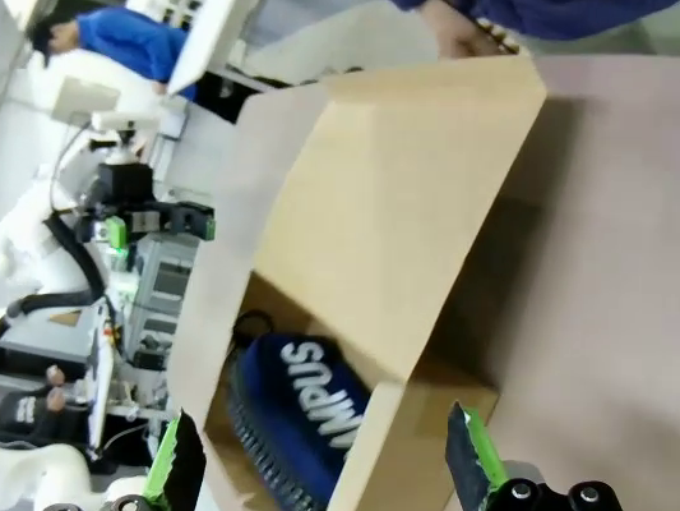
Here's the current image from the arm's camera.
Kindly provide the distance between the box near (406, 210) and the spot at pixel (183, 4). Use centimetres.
I'd say 475.0 cm.
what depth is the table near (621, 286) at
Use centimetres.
Roughly 22.9 cm from the viewpoint.
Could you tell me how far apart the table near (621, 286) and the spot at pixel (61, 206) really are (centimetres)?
Around 54.8 cm, point to point.
